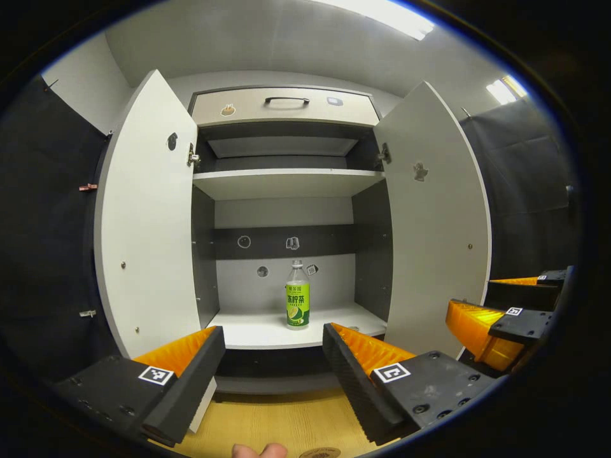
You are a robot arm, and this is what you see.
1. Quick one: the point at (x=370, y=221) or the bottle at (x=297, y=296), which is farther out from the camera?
the point at (x=370, y=221)
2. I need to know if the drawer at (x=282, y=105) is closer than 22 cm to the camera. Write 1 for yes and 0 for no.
0
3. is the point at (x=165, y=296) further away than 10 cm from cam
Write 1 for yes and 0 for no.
1
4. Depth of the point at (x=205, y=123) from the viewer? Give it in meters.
0.424 m
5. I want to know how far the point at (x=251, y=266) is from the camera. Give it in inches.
26.7 in
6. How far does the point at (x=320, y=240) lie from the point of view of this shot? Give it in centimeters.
72.6 cm
